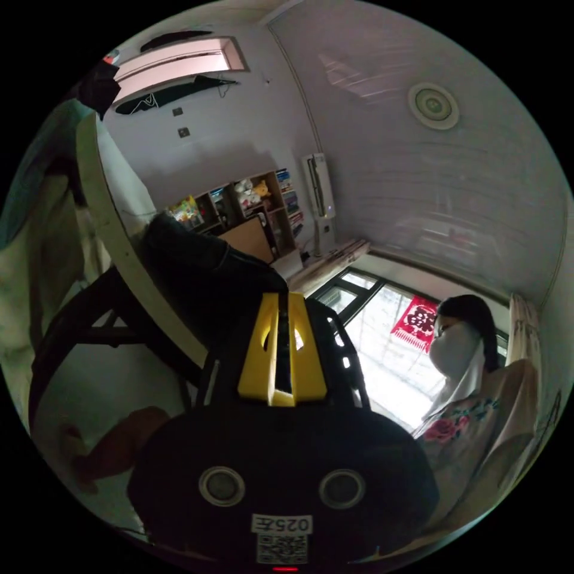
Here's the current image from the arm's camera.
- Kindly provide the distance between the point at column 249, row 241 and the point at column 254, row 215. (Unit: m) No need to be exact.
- It's about 0.32 metres.
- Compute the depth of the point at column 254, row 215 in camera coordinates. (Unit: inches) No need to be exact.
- Close to 70 inches.
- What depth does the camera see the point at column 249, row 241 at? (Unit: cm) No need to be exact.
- 182 centimetres or so.
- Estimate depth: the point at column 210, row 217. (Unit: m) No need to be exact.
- The camera is 1.53 metres from the point at column 210, row 217.
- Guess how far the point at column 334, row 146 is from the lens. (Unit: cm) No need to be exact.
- Somewhere near 157 centimetres.
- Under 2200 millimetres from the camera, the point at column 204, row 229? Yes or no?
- yes
